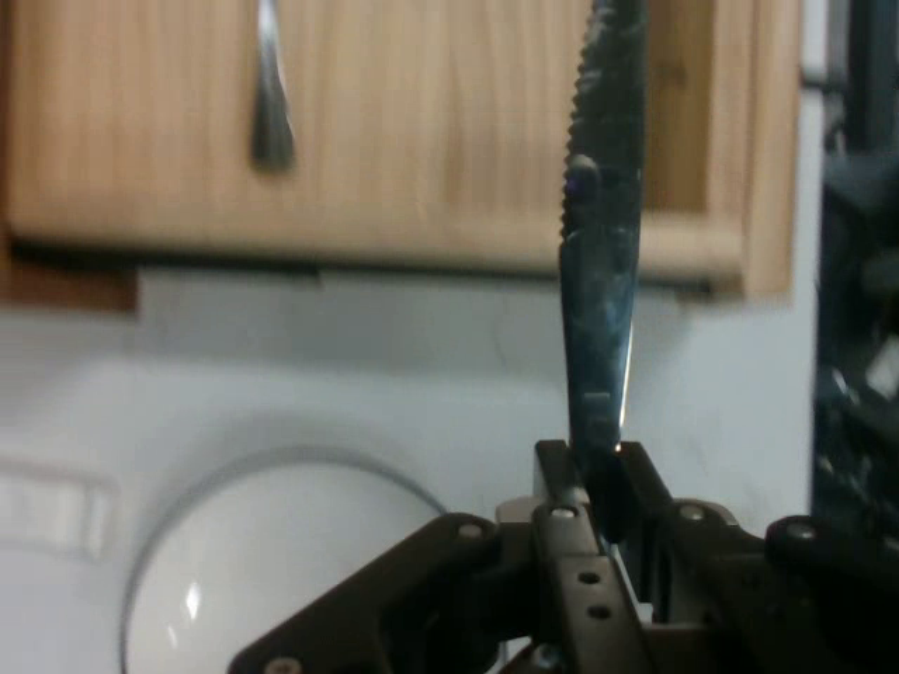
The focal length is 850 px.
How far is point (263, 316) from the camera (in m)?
0.413
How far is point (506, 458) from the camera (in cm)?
40.9
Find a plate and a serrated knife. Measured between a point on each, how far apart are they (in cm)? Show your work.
Plate: at (266, 560), depth: about 40.9 cm
Serrated knife: at (600, 253), depth: about 16.5 cm
Gap in the image plane: about 17.1 cm
Depth gap = 40.9 - 16.5 = 24.4 cm
Straight-line distance = sqrt(gap in the image plane^2 + depth gap^2) = sqrt(17.1^2 + 24.4^2) = 29.8 cm
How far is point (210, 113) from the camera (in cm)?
41.3
